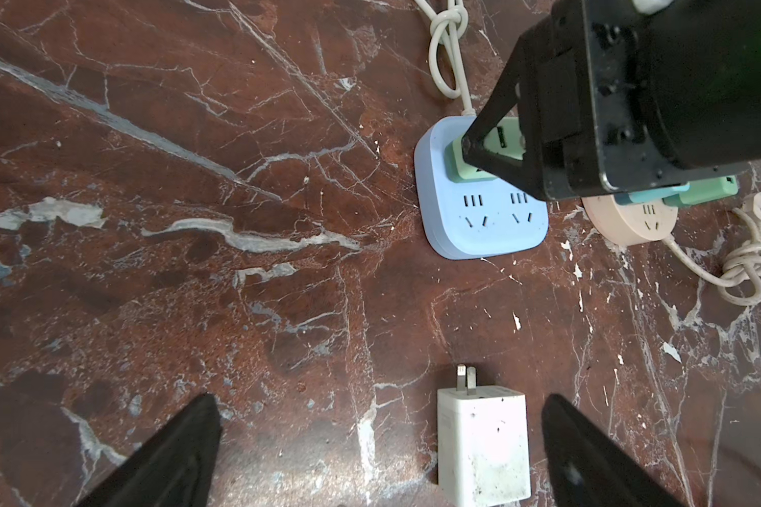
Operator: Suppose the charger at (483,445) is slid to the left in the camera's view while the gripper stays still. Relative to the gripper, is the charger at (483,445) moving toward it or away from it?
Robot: toward it
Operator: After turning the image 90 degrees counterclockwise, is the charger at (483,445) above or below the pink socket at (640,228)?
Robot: below
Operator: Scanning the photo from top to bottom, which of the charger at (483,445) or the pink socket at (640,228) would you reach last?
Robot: the charger
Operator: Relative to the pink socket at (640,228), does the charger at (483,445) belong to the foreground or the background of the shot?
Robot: the foreground
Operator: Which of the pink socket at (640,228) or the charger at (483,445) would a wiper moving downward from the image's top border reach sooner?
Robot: the pink socket
